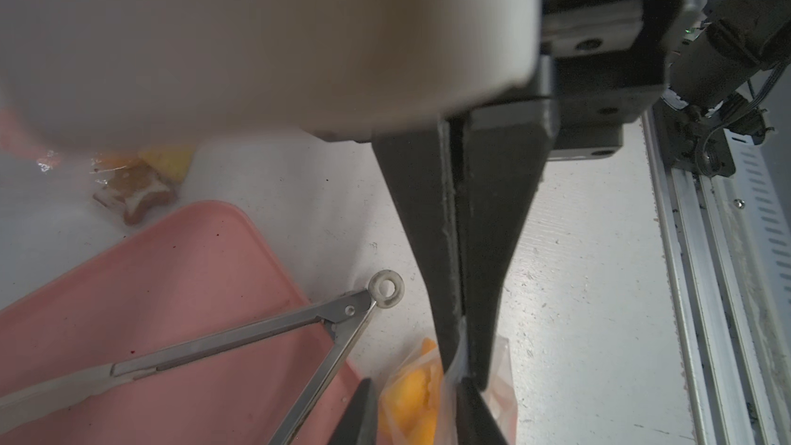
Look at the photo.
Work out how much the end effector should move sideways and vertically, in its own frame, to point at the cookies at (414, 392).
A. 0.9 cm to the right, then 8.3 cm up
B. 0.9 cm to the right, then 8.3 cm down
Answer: B. 0.9 cm to the right, then 8.3 cm down
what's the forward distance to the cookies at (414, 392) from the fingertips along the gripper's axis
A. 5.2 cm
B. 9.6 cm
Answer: A. 5.2 cm
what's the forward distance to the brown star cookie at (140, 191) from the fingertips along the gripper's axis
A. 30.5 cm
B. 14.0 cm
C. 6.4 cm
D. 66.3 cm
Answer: B. 14.0 cm
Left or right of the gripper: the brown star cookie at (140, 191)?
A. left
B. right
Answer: A. left
